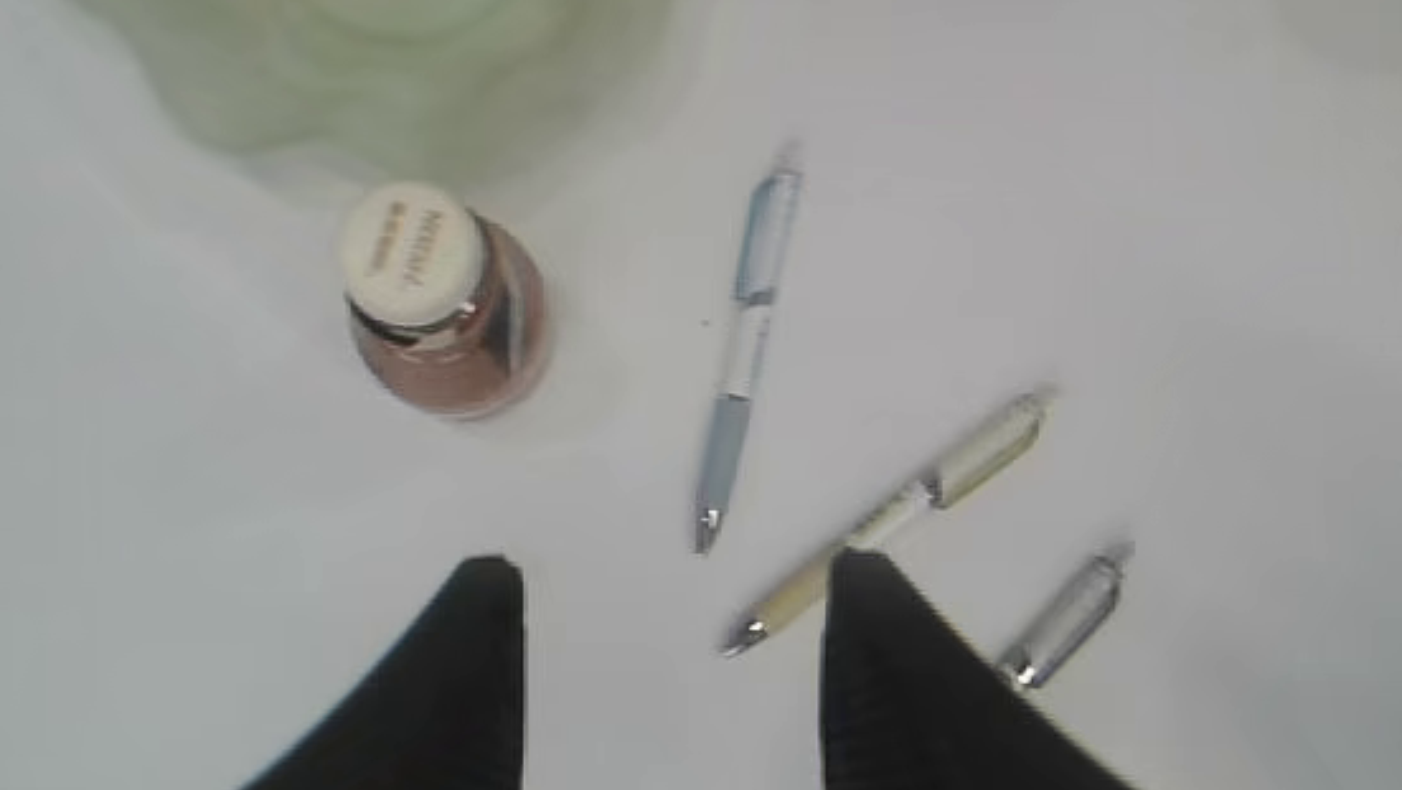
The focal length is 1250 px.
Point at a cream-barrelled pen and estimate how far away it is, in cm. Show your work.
Location: (1007, 435)
Edge pixels: (722, 652), (1044, 407)
Size in pixels = √((1044 − 722)² + (652 − 407)²) = 405 px
True size ≈ 14.0 cm
Distance = focal length × true size ÷ size in pixels = 1250 × 14.0 ÷ 405 = 43.2 cm
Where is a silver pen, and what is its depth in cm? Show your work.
Location: (775, 199)
Edge pixels: (699, 552), (785, 147)
Size in pixels = √((785 − 699)² + (552 − 147)²) = 414 px
True size ≈ 14.7 cm
Distance = focal length × true size ÷ size in pixels = 1250 × 14.7 ÷ 414 = 44.4 cm
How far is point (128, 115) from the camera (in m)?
0.445
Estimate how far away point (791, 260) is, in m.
0.446
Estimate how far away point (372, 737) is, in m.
0.085
